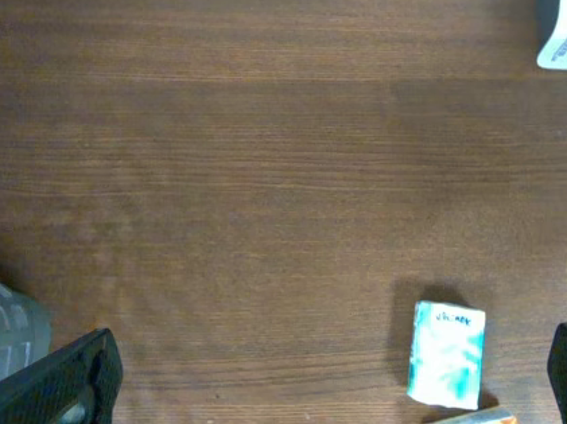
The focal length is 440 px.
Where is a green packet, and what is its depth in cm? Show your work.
Pixel: (446, 358)
Endpoints: (442, 405), (452, 305)
Size in pixels = sqrt((452 - 442)**2 + (405 - 305)**2) = 100 px
Real size ~ 7.7 cm
Distance from the camera = focal length * real size / size in pixels = 440 * 7.7 / 100 = 33.9 cm
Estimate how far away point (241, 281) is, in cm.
37.6
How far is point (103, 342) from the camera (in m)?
0.089
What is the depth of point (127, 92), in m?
0.404
